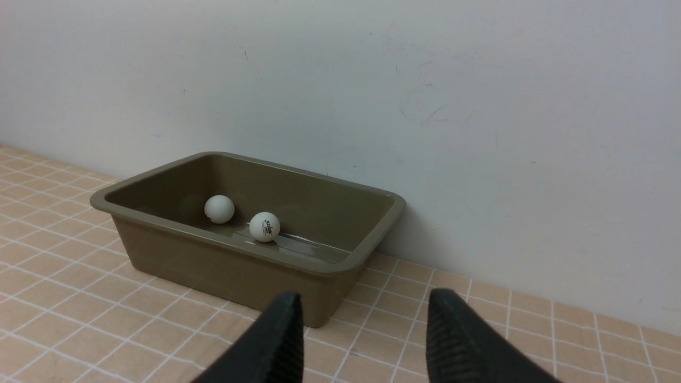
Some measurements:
[request] Do you think pixel column 340, row 285 or pixel column 104, row 222 is closer to the camera?
[reply] pixel column 340, row 285
[request] So how far away from us is pixel column 281, row 202 in this picture?
[reply] 66.6 cm
[request] I want to know how far pixel column 310, row 249 is from the camera.
[reply] 64.2 cm
[request] Which one is deeper in the image, pixel column 221, row 227 or pixel column 277, row 308?
[reply] pixel column 221, row 227
